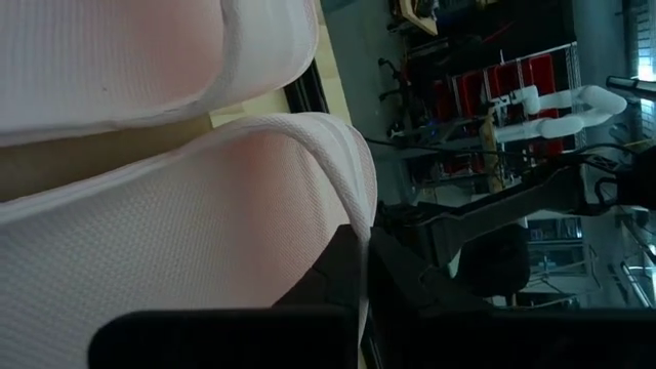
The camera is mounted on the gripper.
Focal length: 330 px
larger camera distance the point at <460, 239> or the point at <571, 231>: the point at <571, 231>
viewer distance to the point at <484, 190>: 273 cm
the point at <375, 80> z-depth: 311 cm
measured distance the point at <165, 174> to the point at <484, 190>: 294 cm
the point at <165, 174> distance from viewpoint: 11 cm
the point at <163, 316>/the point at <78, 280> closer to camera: the point at <163, 316>
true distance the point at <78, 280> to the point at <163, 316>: 7 cm
